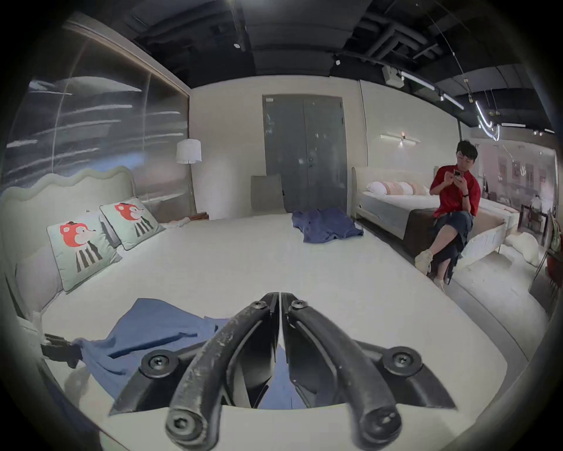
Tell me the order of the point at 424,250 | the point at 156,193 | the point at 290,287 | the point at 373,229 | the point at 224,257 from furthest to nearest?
the point at 373,229
the point at 156,193
the point at 424,250
the point at 224,257
the point at 290,287

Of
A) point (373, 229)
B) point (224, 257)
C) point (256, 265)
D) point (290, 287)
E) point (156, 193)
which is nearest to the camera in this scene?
point (290, 287)

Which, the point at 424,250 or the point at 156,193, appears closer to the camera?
the point at 424,250

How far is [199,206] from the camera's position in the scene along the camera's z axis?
2.767 m

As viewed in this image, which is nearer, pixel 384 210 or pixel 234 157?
pixel 384 210

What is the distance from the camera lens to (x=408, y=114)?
2.342 metres

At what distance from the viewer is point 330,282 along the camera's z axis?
1.540ft

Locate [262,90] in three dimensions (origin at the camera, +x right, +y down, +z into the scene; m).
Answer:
(-0.333, -2.372, 2.283)

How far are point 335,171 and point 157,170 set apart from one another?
2.793 meters

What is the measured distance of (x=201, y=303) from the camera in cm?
39.7

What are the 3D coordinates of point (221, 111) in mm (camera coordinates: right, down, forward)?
(-1055, -2012, 2360)

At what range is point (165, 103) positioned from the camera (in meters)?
1.616

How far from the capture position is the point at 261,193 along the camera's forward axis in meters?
1.901

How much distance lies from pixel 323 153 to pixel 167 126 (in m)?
2.576

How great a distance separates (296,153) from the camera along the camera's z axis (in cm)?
265.4

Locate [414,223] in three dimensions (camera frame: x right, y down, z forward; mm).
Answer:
(1326, -26, 1322)

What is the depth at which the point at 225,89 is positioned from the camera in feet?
7.324

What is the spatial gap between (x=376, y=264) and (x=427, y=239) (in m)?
1.127

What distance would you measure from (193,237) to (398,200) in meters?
2.251

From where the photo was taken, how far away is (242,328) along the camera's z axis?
6.7 cm

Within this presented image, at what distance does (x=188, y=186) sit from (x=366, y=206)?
2.982 m

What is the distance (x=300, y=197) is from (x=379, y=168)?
1.562 m

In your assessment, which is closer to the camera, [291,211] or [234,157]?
[234,157]
